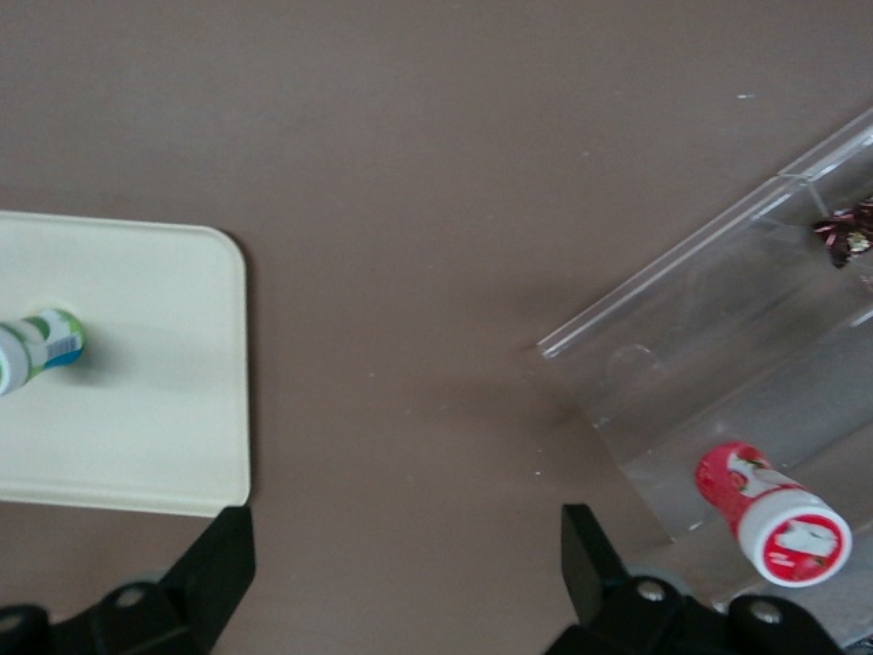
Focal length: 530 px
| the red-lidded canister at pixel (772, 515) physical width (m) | 0.051 |
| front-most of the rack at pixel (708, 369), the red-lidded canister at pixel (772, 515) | red-lidded canister |
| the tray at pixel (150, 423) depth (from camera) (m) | 0.474 |
